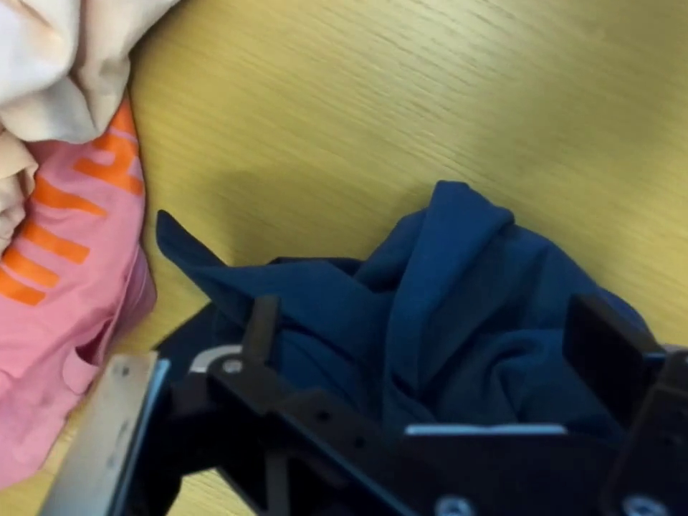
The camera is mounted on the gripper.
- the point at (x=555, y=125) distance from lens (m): 0.260
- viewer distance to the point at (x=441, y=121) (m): 0.262
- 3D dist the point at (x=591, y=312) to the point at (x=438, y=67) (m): 0.160
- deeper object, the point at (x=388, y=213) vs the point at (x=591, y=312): point at (x=388, y=213)
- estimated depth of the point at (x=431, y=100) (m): 0.261
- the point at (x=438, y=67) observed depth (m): 0.259
